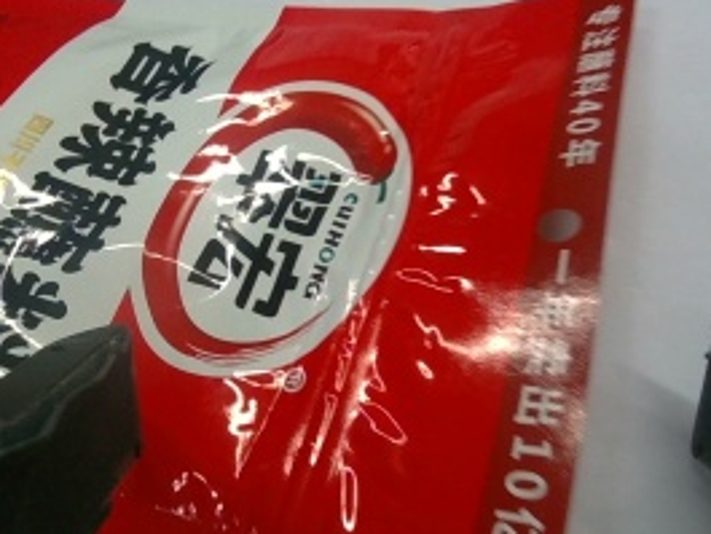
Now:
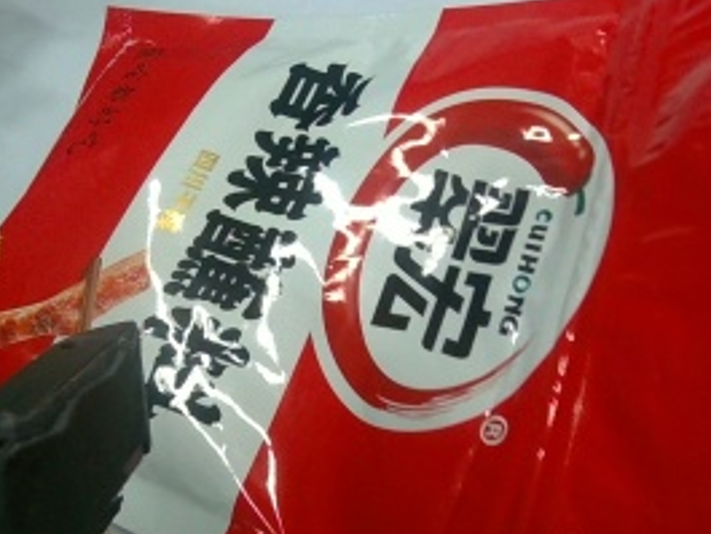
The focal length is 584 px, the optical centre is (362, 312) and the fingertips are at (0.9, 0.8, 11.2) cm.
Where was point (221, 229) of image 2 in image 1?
[49, 190]
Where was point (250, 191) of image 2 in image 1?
[83, 157]
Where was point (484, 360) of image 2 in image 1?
[289, 320]
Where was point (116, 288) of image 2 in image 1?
out of view
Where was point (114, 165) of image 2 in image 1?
out of view
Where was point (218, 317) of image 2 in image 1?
[37, 272]
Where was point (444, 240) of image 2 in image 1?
[263, 211]
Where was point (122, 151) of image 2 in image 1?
out of view
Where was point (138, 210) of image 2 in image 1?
out of view
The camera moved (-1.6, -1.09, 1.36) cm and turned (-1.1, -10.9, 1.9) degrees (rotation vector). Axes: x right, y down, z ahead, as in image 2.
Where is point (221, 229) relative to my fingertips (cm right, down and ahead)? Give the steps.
Match in image 1: (49, 190)
Lens distortion: small
Corrected for the turn = (49, 190) rotated by (1.1, 10.9, -1.9) degrees = (176, 196)
Parallax in x = 176 - 221 = -45 px
Pixels from centre = 176 - 362 = -186 px
Depth = (focal length * move right - pixels from centre * move ahead) / parallax = (584 * (-1.6) - (-186) * 1.36) / (-45) = (-934.4 - (-252.96)) / (-45) = -681.44 / (-45) = 15.1 cm
Right of the camera = (x - centre x) * depth / focal length = (221 - 362) * 15.1 / 584 = -3.6 cm
Down from the camera = (y - centre y) * depth / focal length = (229 - 312) * 15.1 / 584 = -2.1 cm
Offset = (right, down, depth) - fingertips = (-3.6, -2.1, 15.1) - (0.9, 0.8, 11.2) = (-4.5, -2.9, 3.9) cm
If I closed now, would that point be between the fingertips? no
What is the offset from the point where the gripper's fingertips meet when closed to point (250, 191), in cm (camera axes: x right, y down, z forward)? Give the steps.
Match in image 1: (83, 157)
Lens distortion: small
Corrected for the turn = (83, 157) rotated by (1.1, 10.9, -1.9) degrees = (204, 163)
Parallax in x = 204 - 250 = -46 px
Pixels from centre = 204 - 362 = -158 px
Depth = (focal length * move right - pixels from centre * move ahead) / parallax = (584 * (-1.6) - (-158) * 1.36) / (-46) = (-934.4 - (-214.88)) / (-46) = -719.52 / (-46) = 15.6 cm
Right of the camera = (x - centre x) * depth / focal length = (250 - 362) * 15.6 / 584 = -3.0 cm
Down from the camera = (y - centre y) * depth / focal length = (191 - 312) * 15.6 / 584 = -3.2 cm
Offset = (right, down, depth) - fingertips = (-3.0, -3.2, 15.6) - (0.9, 0.8, 11.2) = (-3.9, -4.0, 4.4) cm
If I closed now, would that point be between the fingertips? no
